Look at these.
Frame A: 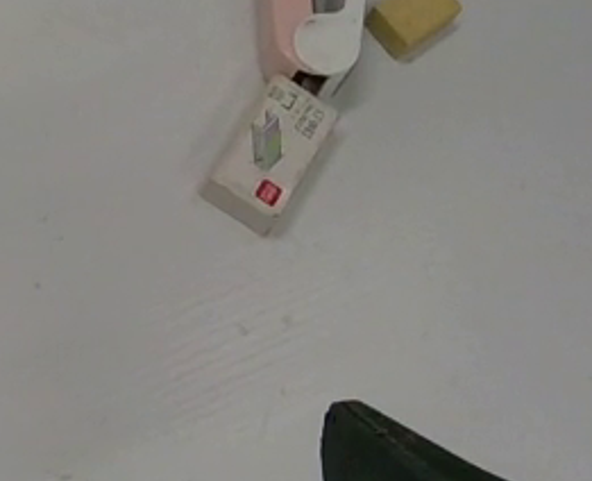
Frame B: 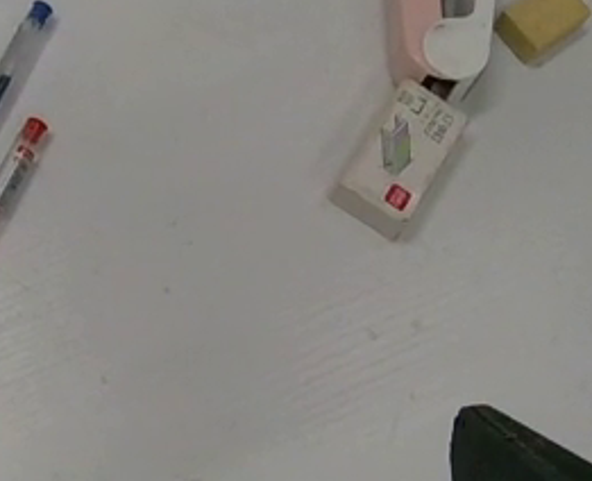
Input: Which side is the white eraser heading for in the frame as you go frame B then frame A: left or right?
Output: Left.
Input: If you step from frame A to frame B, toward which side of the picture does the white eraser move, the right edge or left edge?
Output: Right edge.
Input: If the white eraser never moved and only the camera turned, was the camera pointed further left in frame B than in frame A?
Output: Yes.
